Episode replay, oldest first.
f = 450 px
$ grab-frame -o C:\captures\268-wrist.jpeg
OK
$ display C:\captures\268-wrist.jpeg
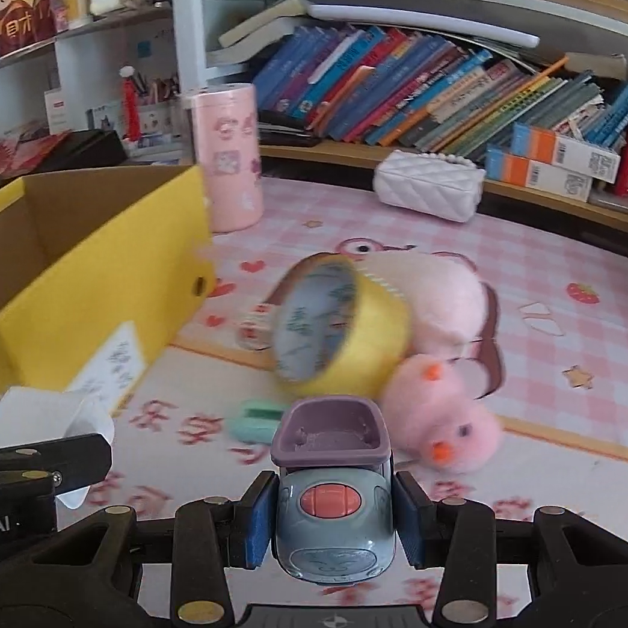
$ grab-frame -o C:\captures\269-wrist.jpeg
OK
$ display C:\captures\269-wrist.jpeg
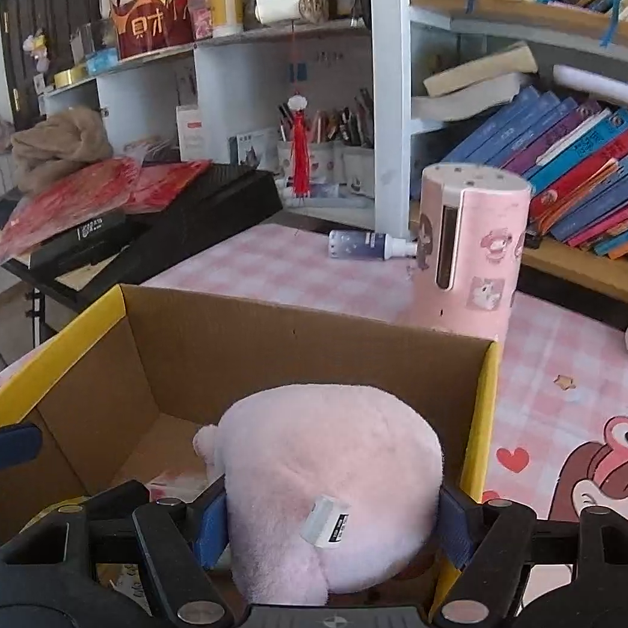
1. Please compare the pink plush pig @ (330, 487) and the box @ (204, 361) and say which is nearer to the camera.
pink plush pig
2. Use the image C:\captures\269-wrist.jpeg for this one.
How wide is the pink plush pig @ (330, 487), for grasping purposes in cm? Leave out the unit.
6.0
